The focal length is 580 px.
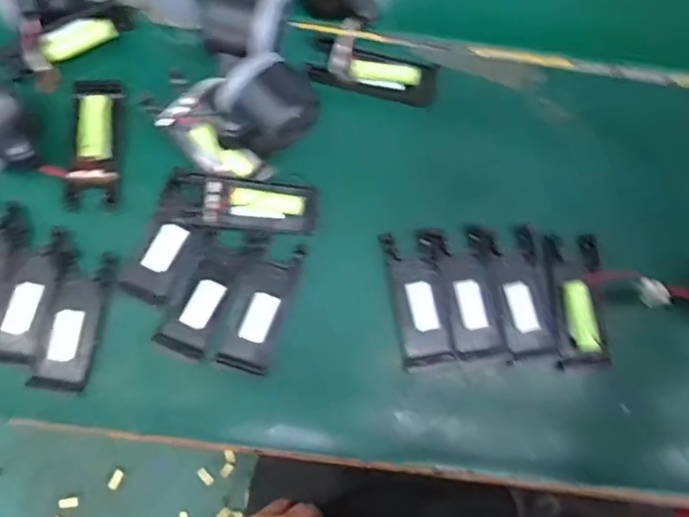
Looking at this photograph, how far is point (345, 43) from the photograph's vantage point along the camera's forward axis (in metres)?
0.474

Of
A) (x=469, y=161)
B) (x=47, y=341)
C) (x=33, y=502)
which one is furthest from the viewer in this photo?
(x=33, y=502)

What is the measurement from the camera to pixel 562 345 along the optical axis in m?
0.437

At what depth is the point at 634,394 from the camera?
0.432 metres

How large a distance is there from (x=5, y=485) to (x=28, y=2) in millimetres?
981

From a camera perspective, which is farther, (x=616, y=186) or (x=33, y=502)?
(x=33, y=502)

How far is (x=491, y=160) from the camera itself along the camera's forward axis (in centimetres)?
46.2

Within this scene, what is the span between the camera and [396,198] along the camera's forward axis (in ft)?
1.488

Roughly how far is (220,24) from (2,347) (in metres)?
0.282

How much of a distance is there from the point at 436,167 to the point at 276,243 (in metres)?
0.140

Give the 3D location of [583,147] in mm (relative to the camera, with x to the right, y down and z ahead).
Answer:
(193, -90, 467)

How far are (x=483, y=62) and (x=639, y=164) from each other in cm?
15.4

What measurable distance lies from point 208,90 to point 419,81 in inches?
6.61

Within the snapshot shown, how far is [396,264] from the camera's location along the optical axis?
0.445 m

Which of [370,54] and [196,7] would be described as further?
[370,54]

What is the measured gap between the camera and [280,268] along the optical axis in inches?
17.24

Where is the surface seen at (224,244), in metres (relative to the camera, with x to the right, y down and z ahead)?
(-0.091, -0.011, 0.440)

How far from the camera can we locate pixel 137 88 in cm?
46.6

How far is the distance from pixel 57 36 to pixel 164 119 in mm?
114

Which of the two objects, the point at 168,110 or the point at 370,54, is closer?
the point at 168,110

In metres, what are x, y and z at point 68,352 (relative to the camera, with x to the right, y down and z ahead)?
(-0.198, 0.068, 0.416)

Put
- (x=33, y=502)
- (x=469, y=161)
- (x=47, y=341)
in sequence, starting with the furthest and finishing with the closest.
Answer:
(x=33, y=502), (x=469, y=161), (x=47, y=341)

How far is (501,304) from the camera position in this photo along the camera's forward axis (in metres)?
0.444
